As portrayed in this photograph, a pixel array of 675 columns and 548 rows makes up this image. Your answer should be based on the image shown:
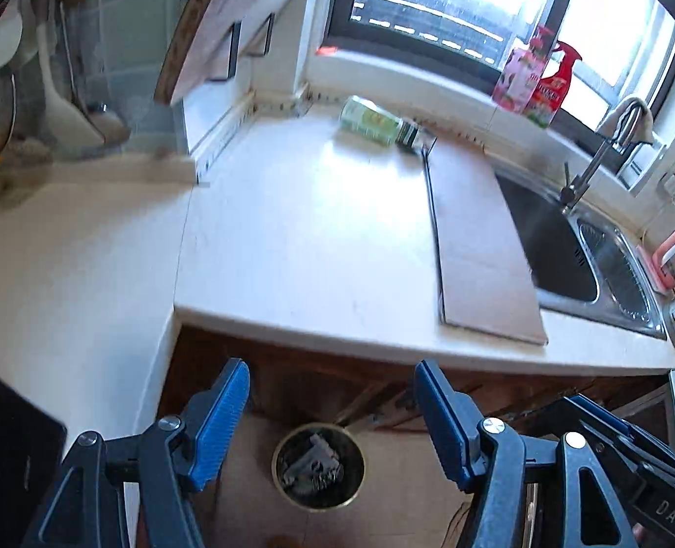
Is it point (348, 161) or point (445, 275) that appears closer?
point (445, 275)

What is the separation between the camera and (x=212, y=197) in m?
0.362

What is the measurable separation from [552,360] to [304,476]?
2.460 ft

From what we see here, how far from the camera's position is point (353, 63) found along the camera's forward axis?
0.541 metres

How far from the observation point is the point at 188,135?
329 millimetres

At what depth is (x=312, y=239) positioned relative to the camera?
348 mm

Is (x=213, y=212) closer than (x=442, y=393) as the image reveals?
No

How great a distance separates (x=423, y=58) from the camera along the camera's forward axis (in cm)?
60.0

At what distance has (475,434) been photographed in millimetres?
70

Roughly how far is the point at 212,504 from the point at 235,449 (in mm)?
205

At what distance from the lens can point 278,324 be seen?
0.279m

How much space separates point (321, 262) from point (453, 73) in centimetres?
66.3

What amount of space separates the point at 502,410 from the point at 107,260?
2.708 feet

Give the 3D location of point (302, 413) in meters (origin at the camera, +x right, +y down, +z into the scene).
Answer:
(-0.083, 0.333, 0.668)

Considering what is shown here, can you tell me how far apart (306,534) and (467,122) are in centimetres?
124.3

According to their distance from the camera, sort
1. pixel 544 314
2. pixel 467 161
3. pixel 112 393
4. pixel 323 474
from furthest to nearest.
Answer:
pixel 323 474 → pixel 467 161 → pixel 544 314 → pixel 112 393

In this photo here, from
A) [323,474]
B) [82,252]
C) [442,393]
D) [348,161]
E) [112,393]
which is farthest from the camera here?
[323,474]

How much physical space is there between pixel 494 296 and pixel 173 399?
0.439 m

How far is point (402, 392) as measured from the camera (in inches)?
16.26

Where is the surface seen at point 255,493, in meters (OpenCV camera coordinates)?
(-0.247, 0.673, 0.724)

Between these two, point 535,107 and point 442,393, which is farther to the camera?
point 535,107

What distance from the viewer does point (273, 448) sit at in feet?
2.687

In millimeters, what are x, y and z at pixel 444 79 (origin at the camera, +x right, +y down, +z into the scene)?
(266, -479, 598)
